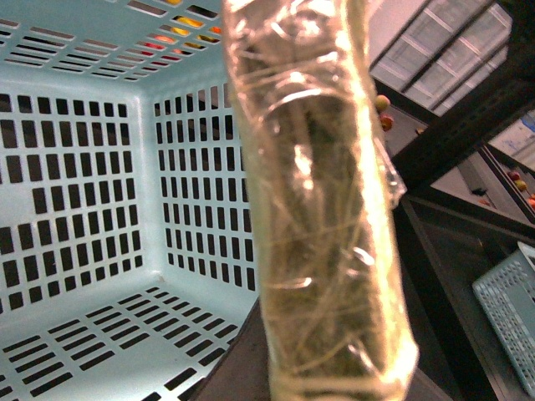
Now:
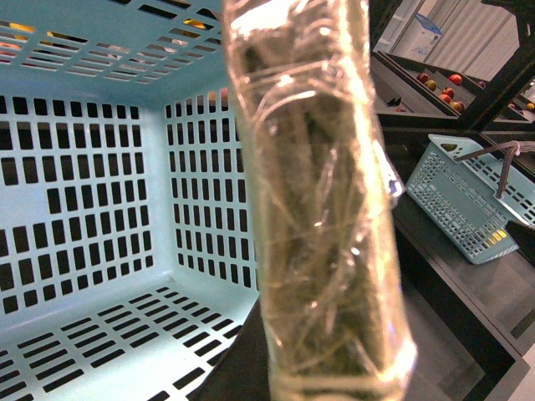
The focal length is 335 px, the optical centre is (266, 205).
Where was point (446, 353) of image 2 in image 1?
out of view
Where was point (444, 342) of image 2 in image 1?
out of view
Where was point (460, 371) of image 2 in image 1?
out of view
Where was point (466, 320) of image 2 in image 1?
out of view
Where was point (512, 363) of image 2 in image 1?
out of view
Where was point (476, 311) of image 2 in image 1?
out of view
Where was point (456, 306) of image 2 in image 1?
out of view
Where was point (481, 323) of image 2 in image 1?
out of view
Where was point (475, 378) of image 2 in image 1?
out of view
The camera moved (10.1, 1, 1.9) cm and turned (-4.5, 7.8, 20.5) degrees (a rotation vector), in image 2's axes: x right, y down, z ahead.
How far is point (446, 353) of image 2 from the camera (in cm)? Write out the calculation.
Same point in image 1: out of view, so can't triangulate
Depth: about 69.9 cm
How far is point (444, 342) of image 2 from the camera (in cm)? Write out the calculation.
Same point in image 1: out of view, so can't triangulate
Depth: about 71.6 cm
